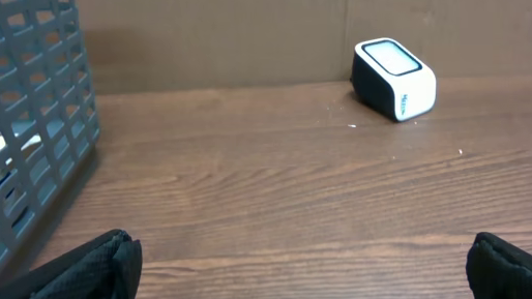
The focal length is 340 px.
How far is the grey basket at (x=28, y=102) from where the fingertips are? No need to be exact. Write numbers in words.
two hundred seventy-two millimetres
